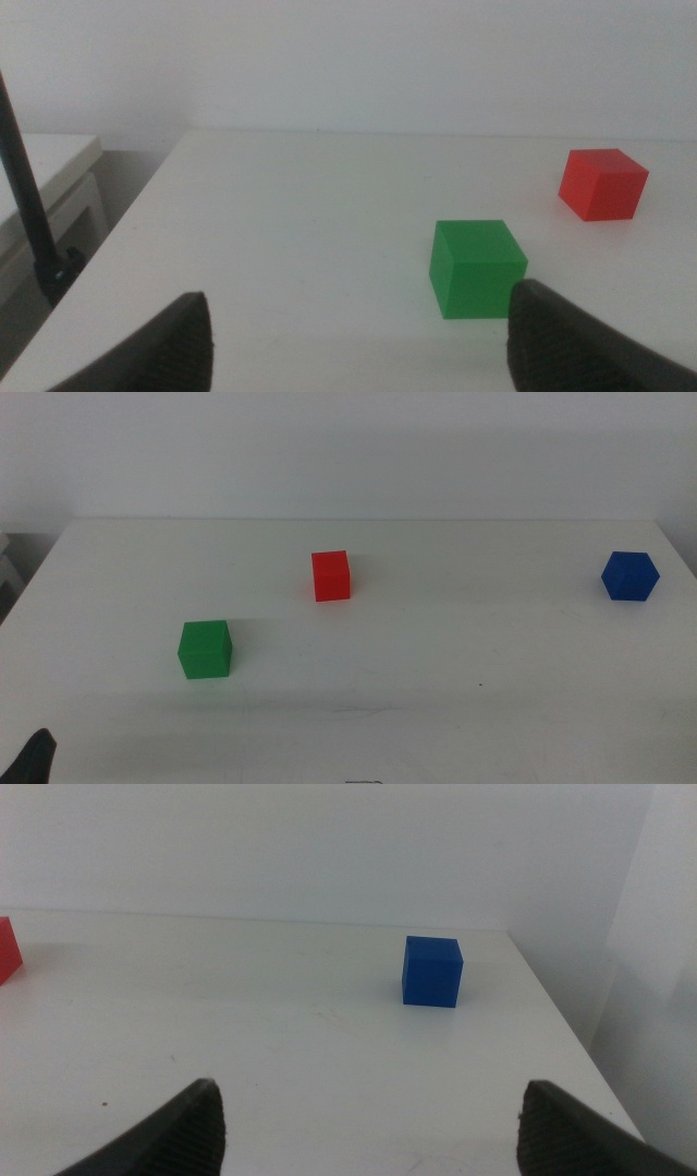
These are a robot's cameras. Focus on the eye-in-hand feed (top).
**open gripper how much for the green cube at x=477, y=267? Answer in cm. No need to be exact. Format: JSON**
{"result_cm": 7}

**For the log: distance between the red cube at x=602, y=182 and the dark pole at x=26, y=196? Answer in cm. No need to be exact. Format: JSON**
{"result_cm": 51}

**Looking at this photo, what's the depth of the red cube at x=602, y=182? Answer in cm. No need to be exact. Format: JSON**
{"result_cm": 46}

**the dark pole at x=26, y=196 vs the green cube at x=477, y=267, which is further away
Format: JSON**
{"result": "dark pole"}

